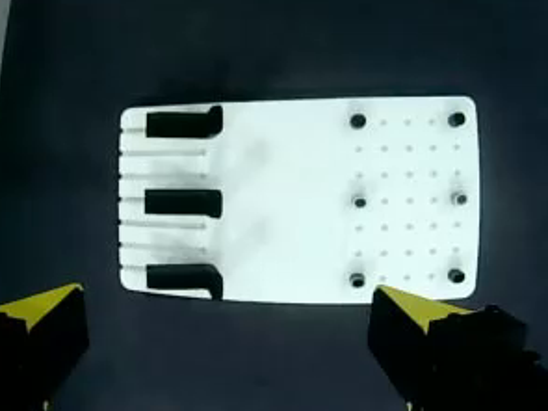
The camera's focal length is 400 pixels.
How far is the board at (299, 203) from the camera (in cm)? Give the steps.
Physical size ~ 15.9 cm
Edge pixels: (299, 99), (299, 302)
Apparent size = 302 - 99 = 203 px
Distance from the camera = focal length * physical size / apparent size = 400 * 15.9 / 203 = 31.3 cm
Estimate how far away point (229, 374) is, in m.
0.30
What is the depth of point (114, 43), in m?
0.35
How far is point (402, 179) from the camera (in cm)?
28.2
